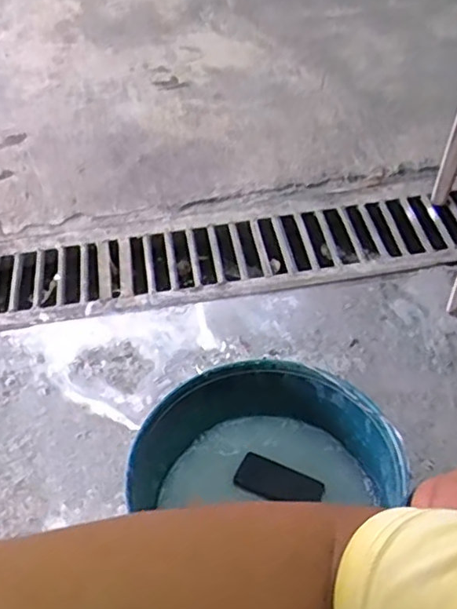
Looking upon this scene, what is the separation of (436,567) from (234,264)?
1.173m

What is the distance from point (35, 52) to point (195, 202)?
2.875ft

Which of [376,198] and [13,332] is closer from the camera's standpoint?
[13,332]

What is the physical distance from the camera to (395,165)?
5.354ft

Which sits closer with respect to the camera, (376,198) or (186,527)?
(186,527)

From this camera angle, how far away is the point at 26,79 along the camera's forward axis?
188.8cm

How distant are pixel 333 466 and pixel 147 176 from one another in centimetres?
102.2

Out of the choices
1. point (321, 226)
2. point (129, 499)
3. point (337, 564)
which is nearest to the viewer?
point (337, 564)

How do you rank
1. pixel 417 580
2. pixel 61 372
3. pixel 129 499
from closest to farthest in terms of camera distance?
pixel 417 580
pixel 129 499
pixel 61 372

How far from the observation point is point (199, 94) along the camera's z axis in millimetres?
1796

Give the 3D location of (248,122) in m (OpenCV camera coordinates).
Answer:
(0.056, -0.497, 1.725)

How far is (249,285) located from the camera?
1.326 m

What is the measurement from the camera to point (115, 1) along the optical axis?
89.05 inches

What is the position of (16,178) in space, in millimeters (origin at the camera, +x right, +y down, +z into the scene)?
(-526, -312, 1580)

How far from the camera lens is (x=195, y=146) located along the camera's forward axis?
1.650m

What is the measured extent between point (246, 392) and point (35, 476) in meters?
0.459

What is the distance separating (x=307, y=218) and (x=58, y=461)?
31.68 inches

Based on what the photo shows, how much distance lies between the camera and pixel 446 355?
116.0 cm

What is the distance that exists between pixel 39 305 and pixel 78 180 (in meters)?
0.388

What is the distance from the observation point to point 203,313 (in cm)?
126.2

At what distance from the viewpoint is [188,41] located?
6.569ft

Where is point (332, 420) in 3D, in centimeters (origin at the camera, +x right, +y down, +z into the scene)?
(13.6, 15.2, 79.8)

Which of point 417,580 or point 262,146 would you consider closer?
point 417,580
